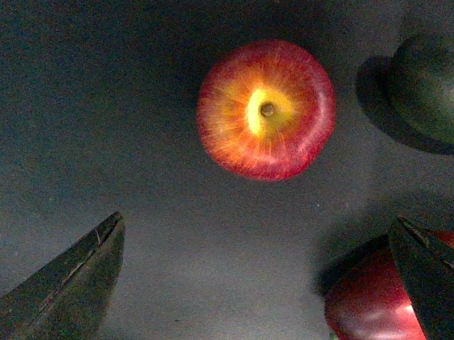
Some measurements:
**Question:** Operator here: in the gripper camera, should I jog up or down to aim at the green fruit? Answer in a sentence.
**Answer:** The answer is up.

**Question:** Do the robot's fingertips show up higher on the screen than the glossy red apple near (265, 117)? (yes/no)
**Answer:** No.

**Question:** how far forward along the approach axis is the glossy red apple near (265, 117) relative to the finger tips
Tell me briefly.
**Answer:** About 8.1 centimeters along the axis.

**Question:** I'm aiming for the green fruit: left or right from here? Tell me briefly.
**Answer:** Going by the photo, right.

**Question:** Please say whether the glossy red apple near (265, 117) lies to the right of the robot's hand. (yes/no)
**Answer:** Yes.

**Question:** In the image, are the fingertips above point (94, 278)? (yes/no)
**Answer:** Yes.

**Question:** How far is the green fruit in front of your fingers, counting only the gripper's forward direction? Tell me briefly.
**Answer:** 11.7 centimeters ahead.

